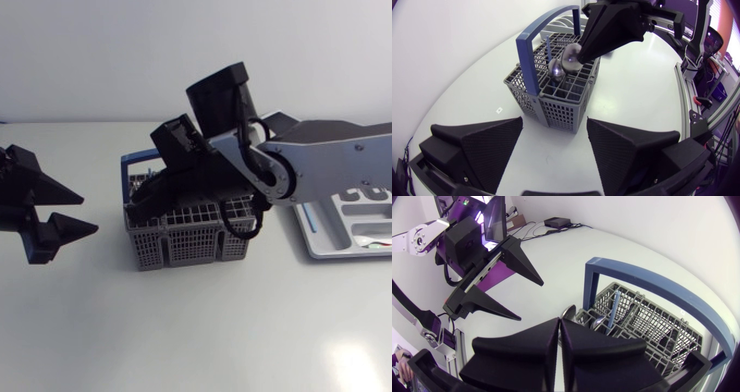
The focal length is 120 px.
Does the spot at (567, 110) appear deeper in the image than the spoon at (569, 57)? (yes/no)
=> yes
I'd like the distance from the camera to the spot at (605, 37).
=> about 11.5 centimetres
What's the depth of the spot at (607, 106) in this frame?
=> about 29.7 centimetres
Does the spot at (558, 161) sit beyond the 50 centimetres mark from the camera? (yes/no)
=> no
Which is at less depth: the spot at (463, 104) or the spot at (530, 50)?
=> the spot at (530, 50)
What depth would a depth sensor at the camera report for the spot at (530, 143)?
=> about 24.7 centimetres
